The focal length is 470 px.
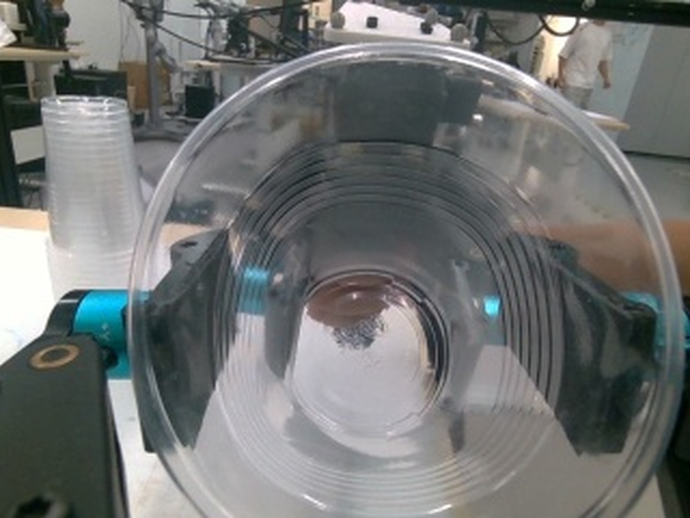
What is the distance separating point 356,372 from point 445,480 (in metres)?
0.028

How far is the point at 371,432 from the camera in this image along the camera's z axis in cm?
10.3

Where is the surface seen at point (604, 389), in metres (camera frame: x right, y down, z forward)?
(0.044, 0.022, 0.082)

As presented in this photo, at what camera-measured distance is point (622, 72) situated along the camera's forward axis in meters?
4.577

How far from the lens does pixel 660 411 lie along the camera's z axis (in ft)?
0.241

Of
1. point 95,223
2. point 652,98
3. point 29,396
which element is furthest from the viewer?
point 652,98

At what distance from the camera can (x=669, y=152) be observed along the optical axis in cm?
484.8

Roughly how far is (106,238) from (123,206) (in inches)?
0.93

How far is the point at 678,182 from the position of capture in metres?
4.257

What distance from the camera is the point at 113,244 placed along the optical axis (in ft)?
0.974

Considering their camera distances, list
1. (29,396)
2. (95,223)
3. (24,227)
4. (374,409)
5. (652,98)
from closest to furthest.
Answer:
(29,396) → (374,409) → (95,223) → (24,227) → (652,98)

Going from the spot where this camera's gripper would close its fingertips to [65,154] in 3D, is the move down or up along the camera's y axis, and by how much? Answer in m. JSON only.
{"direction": "up", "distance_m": 0.070}

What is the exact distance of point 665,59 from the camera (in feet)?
14.901

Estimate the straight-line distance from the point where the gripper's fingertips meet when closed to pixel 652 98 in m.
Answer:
5.671

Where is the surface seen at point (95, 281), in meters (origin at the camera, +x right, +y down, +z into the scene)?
(-0.162, 0.015, 0.297)

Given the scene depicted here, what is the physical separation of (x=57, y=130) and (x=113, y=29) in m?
3.835

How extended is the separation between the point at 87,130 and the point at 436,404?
0.264 meters

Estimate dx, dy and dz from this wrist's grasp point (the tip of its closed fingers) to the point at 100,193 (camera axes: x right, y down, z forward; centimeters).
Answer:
(-15.7, -4.8, 17.0)

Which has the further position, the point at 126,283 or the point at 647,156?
the point at 647,156

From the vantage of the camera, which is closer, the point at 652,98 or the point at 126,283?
the point at 126,283

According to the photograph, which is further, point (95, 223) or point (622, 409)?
point (95, 223)

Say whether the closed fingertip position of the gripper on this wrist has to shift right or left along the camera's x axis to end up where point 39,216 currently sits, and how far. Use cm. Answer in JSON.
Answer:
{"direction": "left", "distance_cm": 40.8}

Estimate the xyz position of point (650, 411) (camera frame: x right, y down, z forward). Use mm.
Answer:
(48, 24, 75)

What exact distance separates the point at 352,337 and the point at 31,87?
332.5 cm

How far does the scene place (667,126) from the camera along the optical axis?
15.599 feet

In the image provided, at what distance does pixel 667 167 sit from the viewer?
4837mm

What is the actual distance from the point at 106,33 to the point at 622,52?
4540 mm
